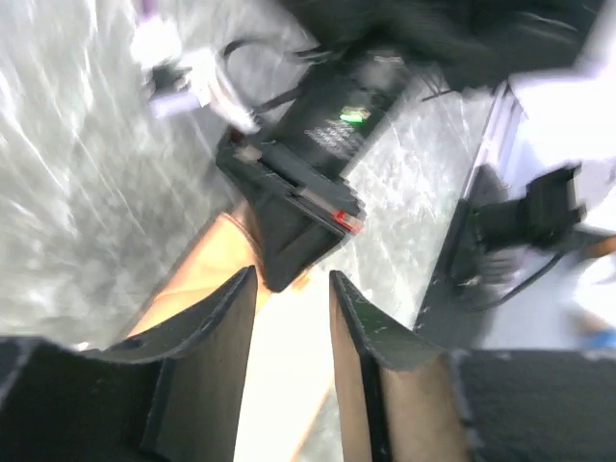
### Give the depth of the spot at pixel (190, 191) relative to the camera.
27.8 centimetres

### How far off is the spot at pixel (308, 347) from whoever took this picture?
31.2 centimetres

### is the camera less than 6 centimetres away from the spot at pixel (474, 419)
Yes

